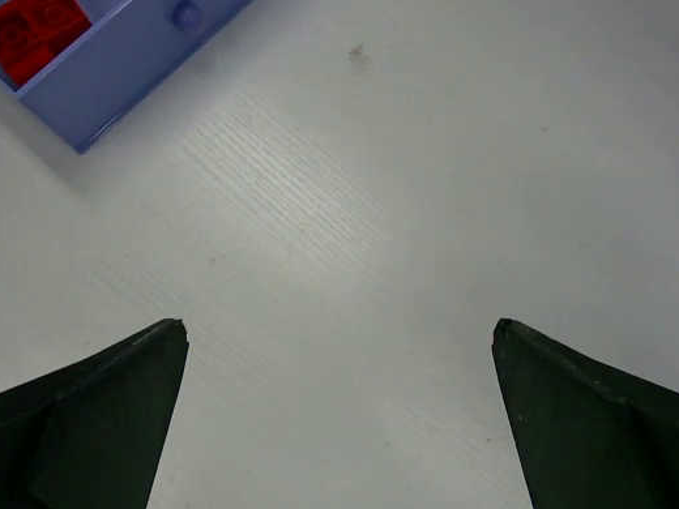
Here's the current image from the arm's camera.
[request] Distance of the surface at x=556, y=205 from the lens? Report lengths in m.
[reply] approximately 0.347m
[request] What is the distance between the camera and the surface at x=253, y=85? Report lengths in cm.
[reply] approximately 35.9cm
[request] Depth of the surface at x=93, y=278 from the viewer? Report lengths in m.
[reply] approximately 0.325m
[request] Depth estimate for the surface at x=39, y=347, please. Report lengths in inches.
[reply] approximately 12.4in
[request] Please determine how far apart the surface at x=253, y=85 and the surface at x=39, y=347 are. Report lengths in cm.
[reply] approximately 22.1cm
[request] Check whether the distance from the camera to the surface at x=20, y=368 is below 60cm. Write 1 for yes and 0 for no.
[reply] 1
